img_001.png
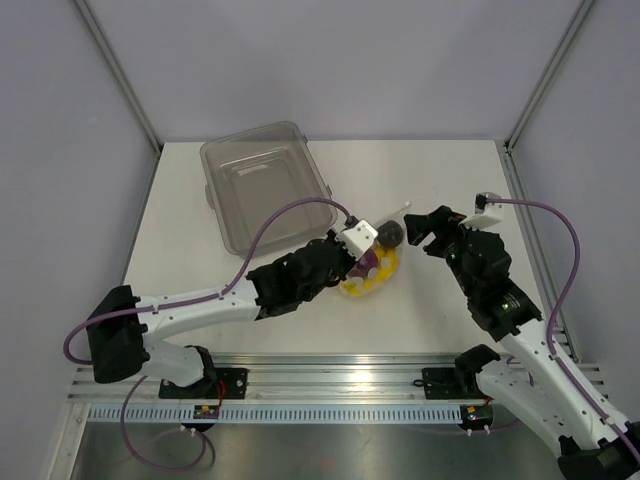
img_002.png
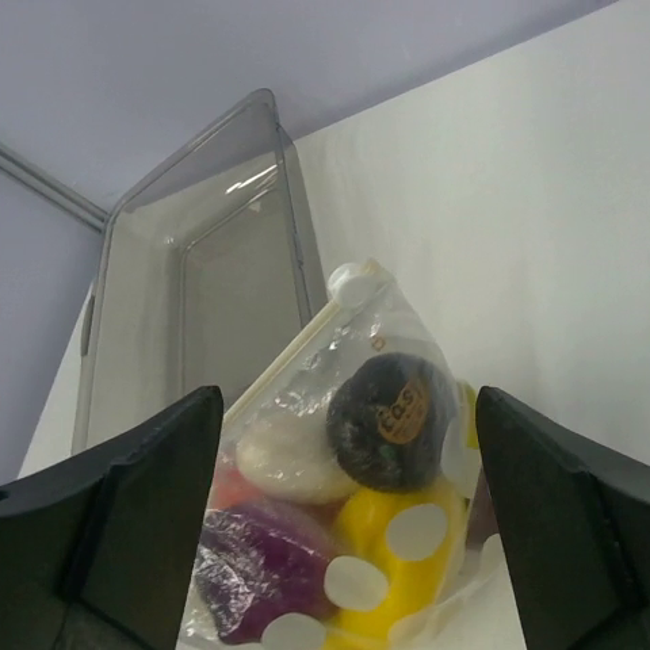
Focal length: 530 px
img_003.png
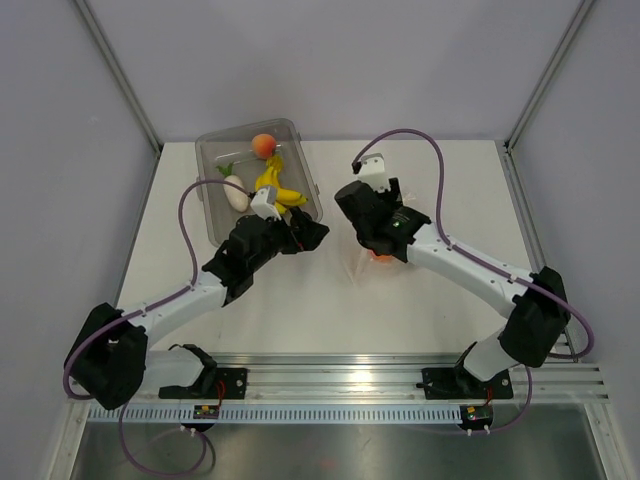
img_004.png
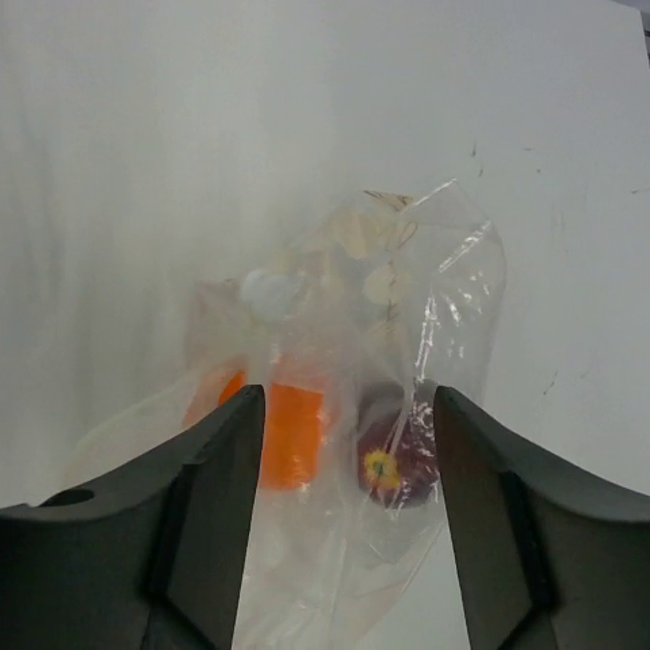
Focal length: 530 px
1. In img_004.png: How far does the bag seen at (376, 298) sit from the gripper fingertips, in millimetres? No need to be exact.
about 243 mm
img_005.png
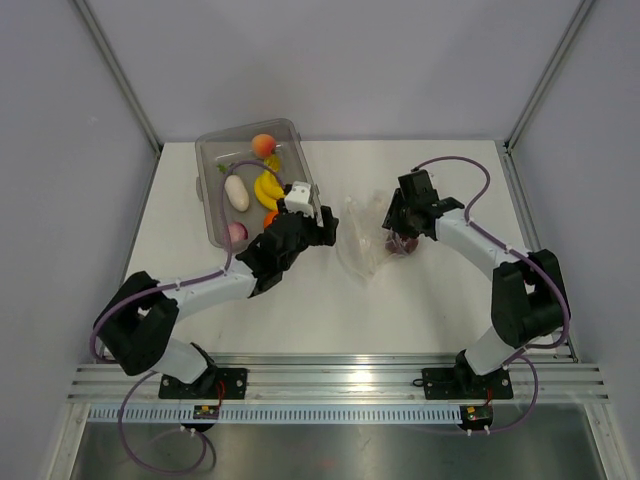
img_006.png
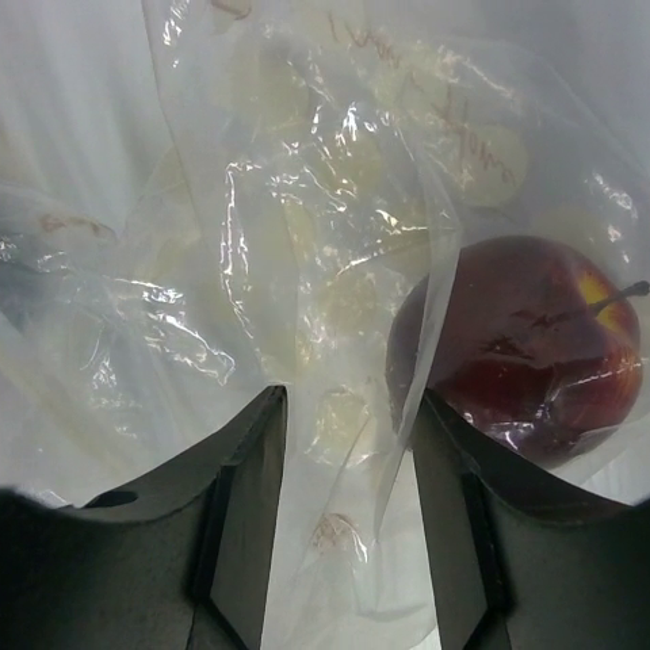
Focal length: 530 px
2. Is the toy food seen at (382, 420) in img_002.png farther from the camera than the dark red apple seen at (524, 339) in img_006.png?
yes
